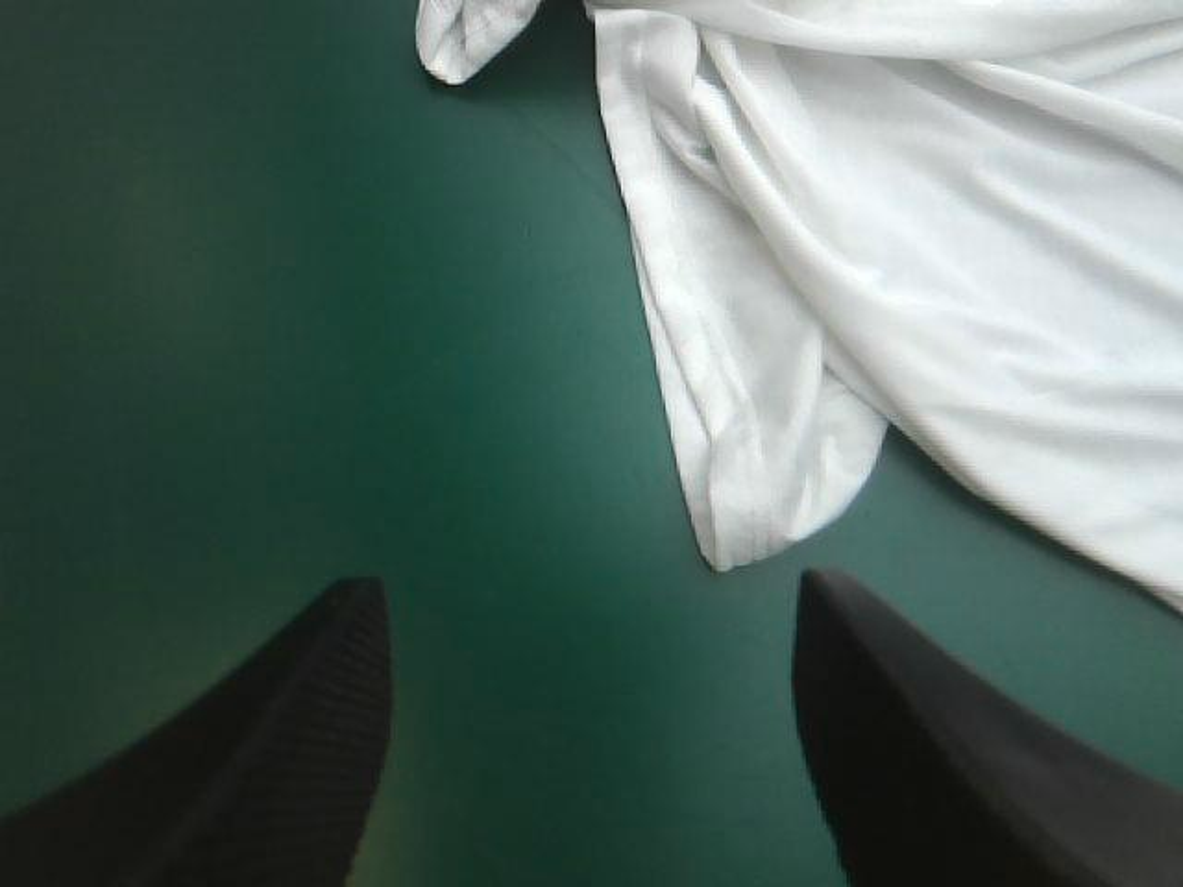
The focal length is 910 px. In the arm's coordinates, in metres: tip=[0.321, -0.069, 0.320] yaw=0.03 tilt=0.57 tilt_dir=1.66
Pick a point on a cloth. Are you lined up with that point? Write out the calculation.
Cloth: pixel (906, 207)
Going straight down, the gripper lands at: (614, 605)
Offset right in the picture: about 0.124 m
Offset up in the picture: about 0.155 m
Picture right, in the arm's axes = (cos(yaw), sin(yaw)) = (cos(0.03), sin(0.03)) = (1.000, 0.030)
Picture up, in the arm's axes = (-sin(yaw), cos(yaw)) = (-0.030, 1.000)
Move = offset right * picture right + offset up * picture up = 0.124 * (1.000, 0.030) + 0.155 * (-0.030, 1.000) = (0.119, 0.159) m
Goal = tip + move = (0.321, -0.069) + (0.119, 0.159) = (0.440, 0.090) m
Length of the move = sqrt(0.119^2 + 0.159^2) = 0.199 m
Lined up (within 0.02 m)? 0.199 >= 0.02, so no
